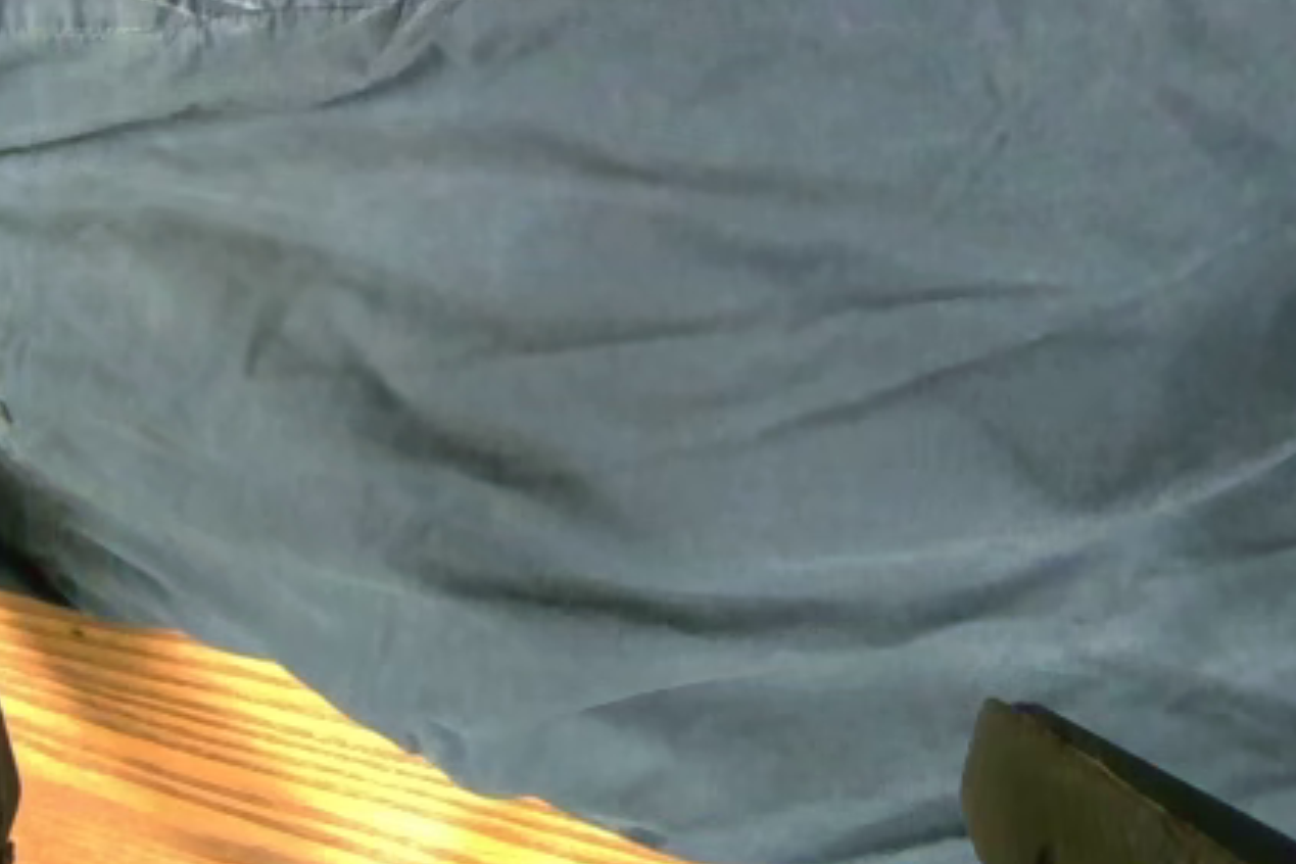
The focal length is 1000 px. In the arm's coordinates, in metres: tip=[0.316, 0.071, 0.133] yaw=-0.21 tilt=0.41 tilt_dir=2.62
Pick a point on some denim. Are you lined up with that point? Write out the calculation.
Denim: pixel (700, 295)
Going straight down, the gripper lands at: (759, 367)
Gap right in the image ≈ -0.015 m
Gap up in the image ≈ 0.015 m
Image right, in the arm's axes = (cos(yaw), sin(yaw)) = (cos(-0.21), sin(-0.21)) = (0.978, -0.208)
Image up, in the arm's axes = (-sin(yaw), cos(yaw)) = (0.208, 0.978)
Move = gap right × image right + gap up × image up = -0.015 × (0.978, -0.208) + 0.015 × (0.208, 0.978) = (-0.012, 0.018) m
Goal = tip + move = (0.316, 0.071) + (-0.012, 0.018) = (0.304, 0.089) m
Distance to move = √((-0.012)² + 0.018²) = 0.022 m
Lined up (within 0.02 m)? 0.022 ≥ 0.02, so no
